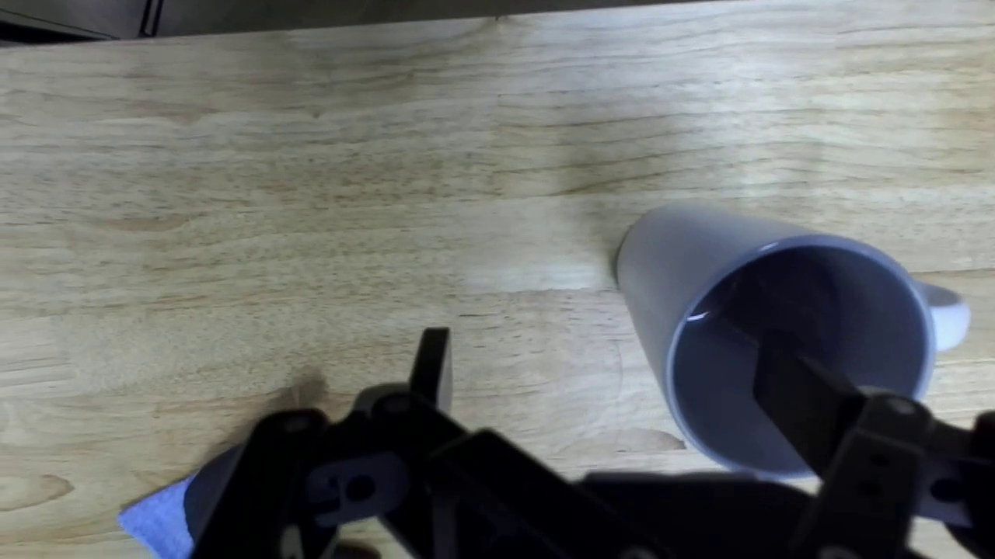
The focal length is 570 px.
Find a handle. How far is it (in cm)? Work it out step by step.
Pixel: (951, 321)
Edges: (938, 286), (958, 345)
Span in the image = √((958 - 938)² + (345 - 286)²) = 62 px
Physical span ≈ 2.3 cm
Distance from the camera = focal length × physical span / span in the image = 570 × 2.3 / 62 = 21.1 cm
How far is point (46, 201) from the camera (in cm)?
29.9
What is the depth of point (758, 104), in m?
0.28
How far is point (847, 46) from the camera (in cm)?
27.0
